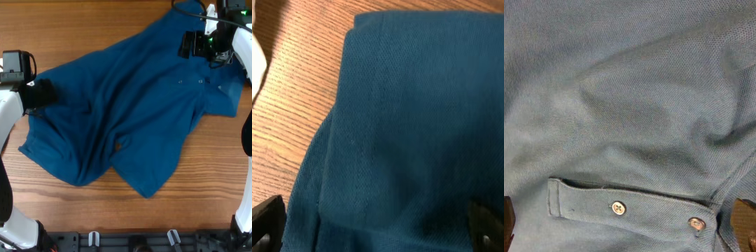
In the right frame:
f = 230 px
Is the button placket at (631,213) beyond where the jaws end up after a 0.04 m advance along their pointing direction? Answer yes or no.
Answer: yes
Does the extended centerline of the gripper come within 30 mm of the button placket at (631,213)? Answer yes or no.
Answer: no
